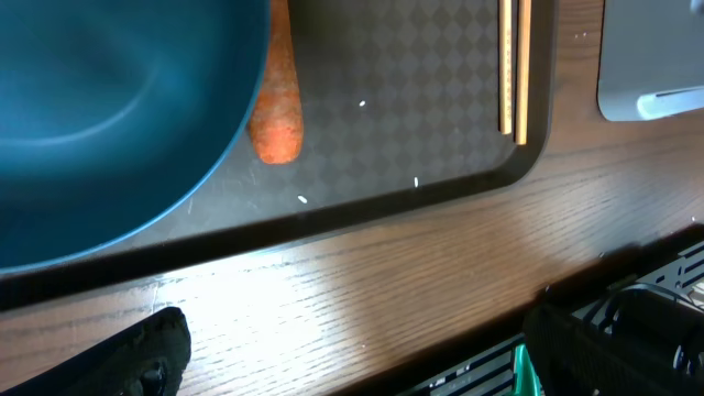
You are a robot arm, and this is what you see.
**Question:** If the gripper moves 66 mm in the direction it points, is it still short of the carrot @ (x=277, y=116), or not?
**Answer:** yes

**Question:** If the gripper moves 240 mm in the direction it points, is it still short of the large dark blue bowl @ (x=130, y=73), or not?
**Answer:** no

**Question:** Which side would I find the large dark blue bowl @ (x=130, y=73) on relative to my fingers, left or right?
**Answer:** left

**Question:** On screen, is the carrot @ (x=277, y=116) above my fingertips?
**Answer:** yes

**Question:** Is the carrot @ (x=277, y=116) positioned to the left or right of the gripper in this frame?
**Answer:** left

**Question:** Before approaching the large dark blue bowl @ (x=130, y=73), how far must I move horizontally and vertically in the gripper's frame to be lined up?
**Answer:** 106 mm to the left, 52 mm up

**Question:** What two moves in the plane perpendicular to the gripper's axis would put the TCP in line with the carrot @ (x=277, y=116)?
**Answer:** 37 mm to the left, 32 mm up

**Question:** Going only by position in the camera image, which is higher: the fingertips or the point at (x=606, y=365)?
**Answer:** the fingertips

